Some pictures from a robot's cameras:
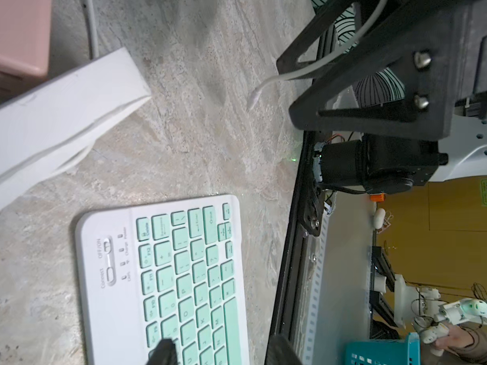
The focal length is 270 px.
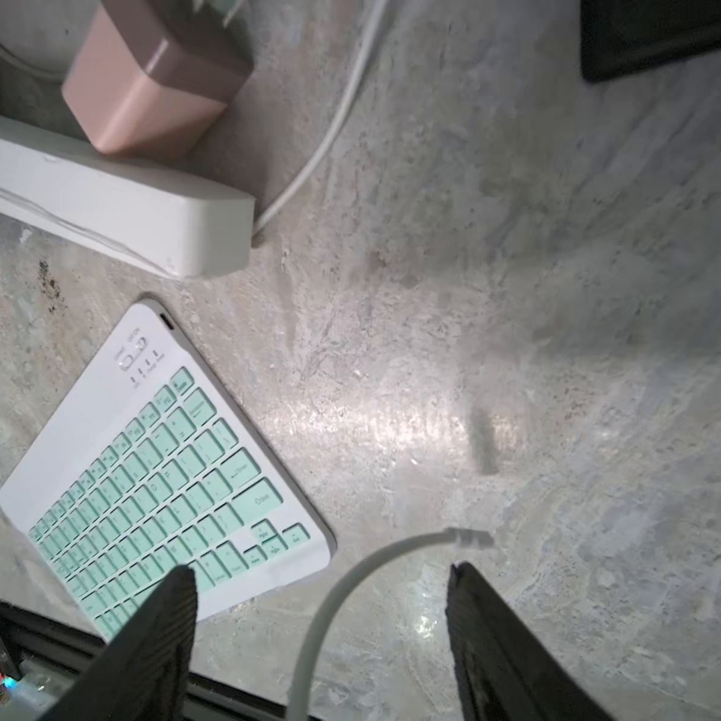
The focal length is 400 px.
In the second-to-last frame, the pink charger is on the left.
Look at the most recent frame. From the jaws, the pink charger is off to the left as seen in the photo.
